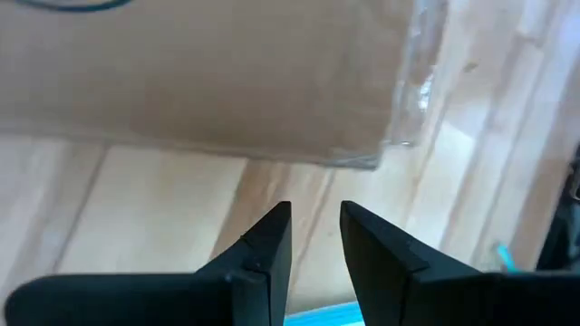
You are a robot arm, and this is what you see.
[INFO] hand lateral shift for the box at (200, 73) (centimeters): 6.1 to the left
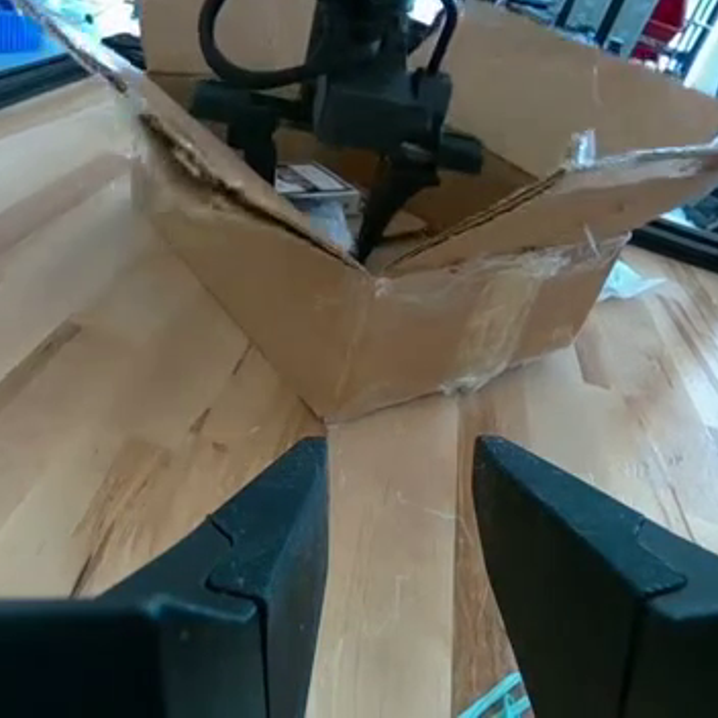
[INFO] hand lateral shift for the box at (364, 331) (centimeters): 0.4 to the left
